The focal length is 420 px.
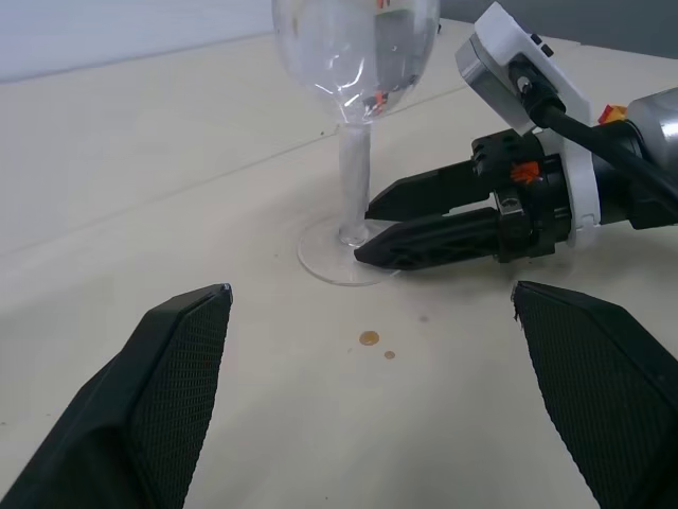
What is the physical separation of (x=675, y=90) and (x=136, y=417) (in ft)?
0.85

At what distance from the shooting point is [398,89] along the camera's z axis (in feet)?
0.60

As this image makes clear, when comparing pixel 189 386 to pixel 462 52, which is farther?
pixel 462 52

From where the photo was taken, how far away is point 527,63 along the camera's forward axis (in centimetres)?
17.7

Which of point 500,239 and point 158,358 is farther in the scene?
point 500,239

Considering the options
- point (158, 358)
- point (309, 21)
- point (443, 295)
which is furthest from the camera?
point (443, 295)

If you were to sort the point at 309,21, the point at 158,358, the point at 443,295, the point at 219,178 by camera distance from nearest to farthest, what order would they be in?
the point at 158,358, the point at 309,21, the point at 443,295, the point at 219,178

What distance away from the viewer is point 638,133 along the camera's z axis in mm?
198

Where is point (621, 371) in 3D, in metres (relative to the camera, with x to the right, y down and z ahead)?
(0.045, 0.019, 0.066)

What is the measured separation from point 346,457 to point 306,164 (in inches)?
9.95

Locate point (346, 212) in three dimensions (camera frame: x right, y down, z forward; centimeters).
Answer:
(0.5, -2.7, 25.6)

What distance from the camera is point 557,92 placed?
18.1 cm

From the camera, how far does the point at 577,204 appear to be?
19.1cm

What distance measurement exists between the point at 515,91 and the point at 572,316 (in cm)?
14.0

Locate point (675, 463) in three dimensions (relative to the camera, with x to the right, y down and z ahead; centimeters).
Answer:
(4.6, 2.9, 5.7)

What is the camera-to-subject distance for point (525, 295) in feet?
0.32

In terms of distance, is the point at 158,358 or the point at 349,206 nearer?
the point at 158,358

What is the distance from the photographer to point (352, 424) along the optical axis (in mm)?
176

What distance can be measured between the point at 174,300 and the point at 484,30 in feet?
0.59

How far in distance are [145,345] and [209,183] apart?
29.2 cm

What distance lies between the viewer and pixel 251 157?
374 mm

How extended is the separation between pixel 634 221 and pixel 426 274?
0.11m

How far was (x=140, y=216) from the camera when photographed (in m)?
0.31
